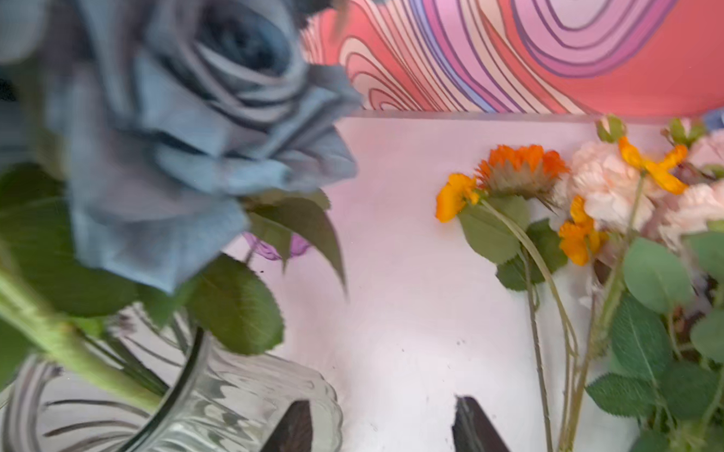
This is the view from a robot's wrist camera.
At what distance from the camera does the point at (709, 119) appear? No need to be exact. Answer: approx. 0.31 metres
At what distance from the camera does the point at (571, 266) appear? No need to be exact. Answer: approx. 0.35 metres
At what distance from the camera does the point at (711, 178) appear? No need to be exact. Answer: approx. 0.29 metres
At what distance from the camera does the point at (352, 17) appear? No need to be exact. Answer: approx. 0.51 metres
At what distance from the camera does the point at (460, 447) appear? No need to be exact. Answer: approx. 0.09 metres
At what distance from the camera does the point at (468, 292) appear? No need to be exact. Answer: approx. 0.37 metres
